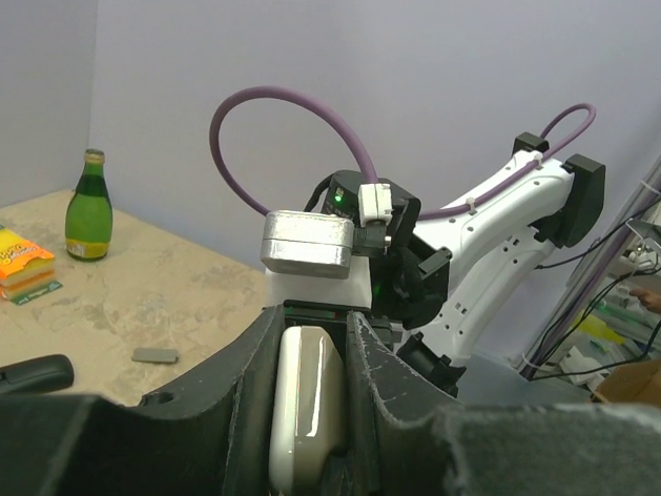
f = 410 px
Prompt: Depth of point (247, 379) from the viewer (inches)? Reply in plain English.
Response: The range from the camera to point (247, 379) is 3.4 inches.

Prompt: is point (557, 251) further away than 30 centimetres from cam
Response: yes

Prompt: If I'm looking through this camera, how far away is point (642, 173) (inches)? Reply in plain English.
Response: Measured from the camera, point (642, 173) is 25.4 inches away.

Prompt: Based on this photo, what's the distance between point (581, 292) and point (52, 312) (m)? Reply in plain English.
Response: Point (581, 292) and point (52, 312) sit about 0.866 metres from each other.

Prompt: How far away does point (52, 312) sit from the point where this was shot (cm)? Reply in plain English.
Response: The camera sees point (52, 312) at a depth of 57.2 centimetres.

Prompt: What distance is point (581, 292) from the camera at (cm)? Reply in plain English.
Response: The estimated depth of point (581, 292) from the camera is 73.7 centimetres.

